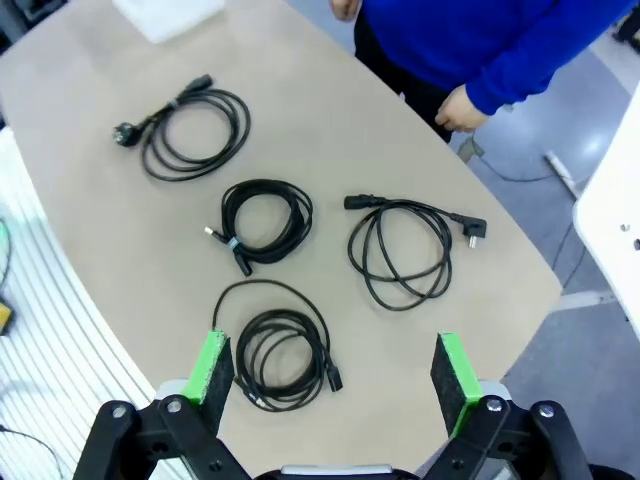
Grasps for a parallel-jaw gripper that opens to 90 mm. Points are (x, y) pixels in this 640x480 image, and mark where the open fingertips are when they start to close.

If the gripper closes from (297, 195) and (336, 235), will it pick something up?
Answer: No

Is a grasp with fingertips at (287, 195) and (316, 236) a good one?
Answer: No

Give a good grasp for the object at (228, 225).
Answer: [[275, 215], [308, 255]]

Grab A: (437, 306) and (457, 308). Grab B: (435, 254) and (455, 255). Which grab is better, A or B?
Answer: B

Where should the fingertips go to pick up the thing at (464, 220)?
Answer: [[432, 245], [458, 254]]

